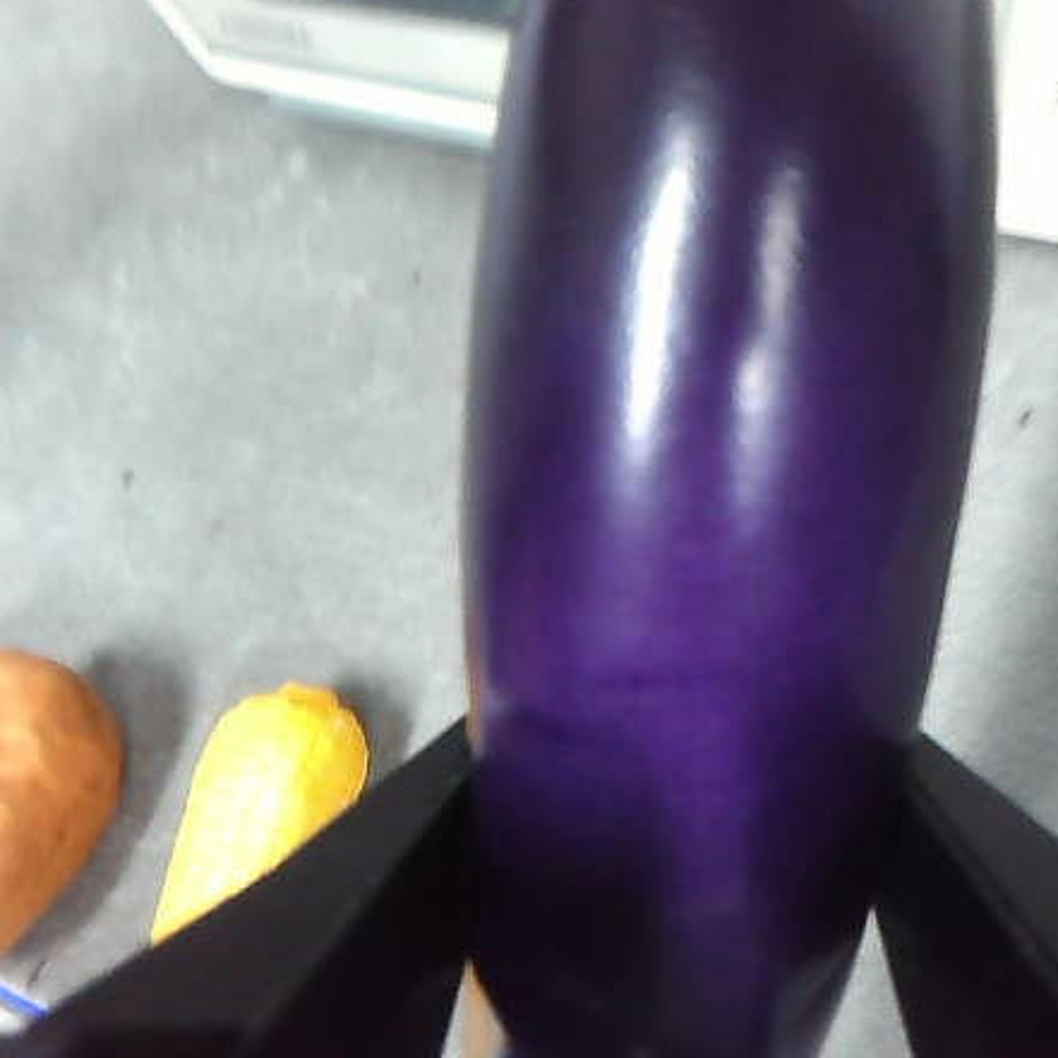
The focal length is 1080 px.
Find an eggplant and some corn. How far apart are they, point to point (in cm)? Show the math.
Eggplant: pixel (730, 325), depth: about 7.0 cm
Corn: pixel (281, 768), depth: about 29.8 cm
Gap in the image plane: about 14.3 cm
Depth gap = 29.8 - 7.0 = 22.8 cm
Total distance = sqrt(gap in the image plane^2 + depth gap^2) = sqrt(14.3^2 + 22.8^2) = 26.9 cm
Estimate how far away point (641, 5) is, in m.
0.069
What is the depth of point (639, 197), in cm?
7.0
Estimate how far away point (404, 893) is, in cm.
8.7
